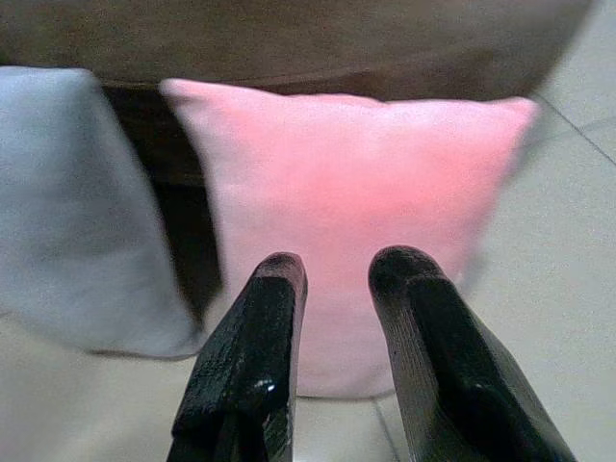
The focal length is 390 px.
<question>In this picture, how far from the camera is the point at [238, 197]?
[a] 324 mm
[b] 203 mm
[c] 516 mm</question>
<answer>[a] 324 mm</answer>
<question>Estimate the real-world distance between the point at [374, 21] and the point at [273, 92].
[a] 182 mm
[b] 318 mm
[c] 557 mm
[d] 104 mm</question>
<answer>[d] 104 mm</answer>
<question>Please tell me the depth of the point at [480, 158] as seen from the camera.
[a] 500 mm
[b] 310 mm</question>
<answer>[b] 310 mm</answer>
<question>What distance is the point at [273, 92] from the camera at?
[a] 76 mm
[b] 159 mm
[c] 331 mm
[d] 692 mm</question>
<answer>[c] 331 mm</answer>
